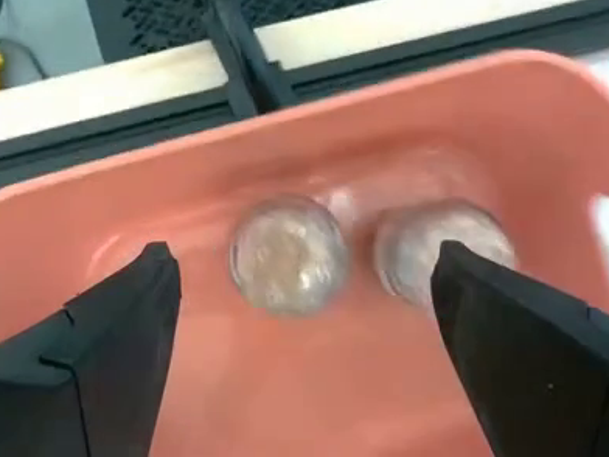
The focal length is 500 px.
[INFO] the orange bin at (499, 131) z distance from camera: 17.2 cm
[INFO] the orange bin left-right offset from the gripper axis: 7.3 cm right
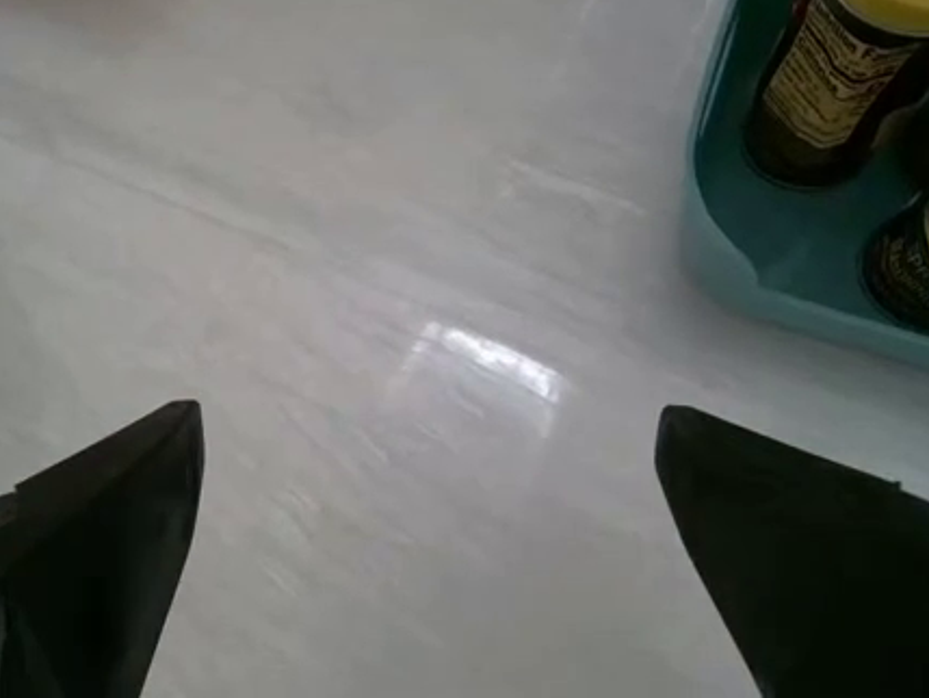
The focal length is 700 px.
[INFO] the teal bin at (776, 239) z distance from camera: 27.7 cm
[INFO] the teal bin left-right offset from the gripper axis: 15.2 cm right
